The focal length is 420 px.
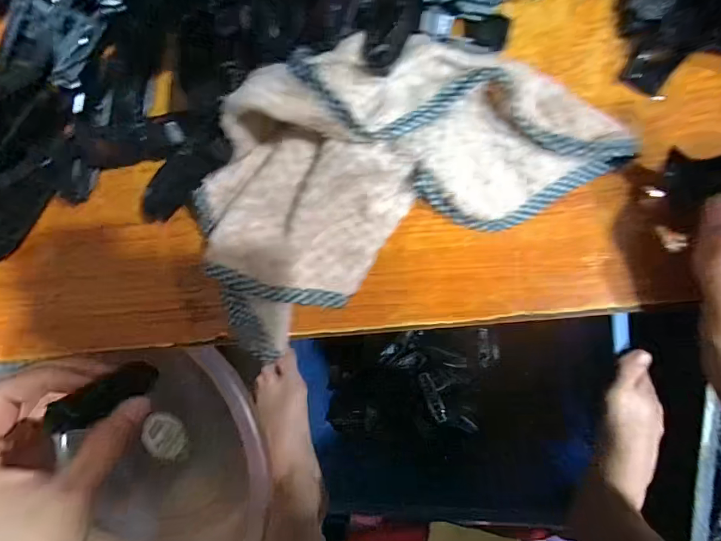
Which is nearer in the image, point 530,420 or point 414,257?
point 414,257

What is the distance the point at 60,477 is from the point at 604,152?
0.294 meters

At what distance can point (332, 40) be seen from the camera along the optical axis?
0.625 ft

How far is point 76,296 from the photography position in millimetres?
242

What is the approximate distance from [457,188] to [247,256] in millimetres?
106

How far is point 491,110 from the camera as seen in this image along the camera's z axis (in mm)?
202

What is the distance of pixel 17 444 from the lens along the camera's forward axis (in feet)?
0.708

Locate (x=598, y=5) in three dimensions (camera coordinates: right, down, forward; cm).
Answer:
(11.3, -12.6, 19.7)

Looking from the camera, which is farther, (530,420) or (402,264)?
(530,420)

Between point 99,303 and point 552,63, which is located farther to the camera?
point 99,303

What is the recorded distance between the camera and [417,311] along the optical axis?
8.31 inches

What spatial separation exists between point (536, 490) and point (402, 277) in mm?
460

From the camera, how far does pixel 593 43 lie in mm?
198

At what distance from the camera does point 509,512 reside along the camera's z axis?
52.6 cm

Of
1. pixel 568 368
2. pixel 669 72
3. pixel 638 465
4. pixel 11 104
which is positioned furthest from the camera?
pixel 568 368

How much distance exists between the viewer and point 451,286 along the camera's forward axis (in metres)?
0.207

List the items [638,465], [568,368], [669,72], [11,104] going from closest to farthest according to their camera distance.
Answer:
1. [669,72]
2. [11,104]
3. [638,465]
4. [568,368]

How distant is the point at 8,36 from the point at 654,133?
1.032 ft

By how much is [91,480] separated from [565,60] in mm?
309

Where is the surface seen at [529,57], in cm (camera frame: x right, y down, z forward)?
(8.2, -10.3, 20.1)

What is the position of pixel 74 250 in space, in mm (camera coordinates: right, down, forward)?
(-163, -12, 241)

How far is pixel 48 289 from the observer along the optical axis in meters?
0.244

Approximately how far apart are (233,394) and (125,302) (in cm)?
20.6
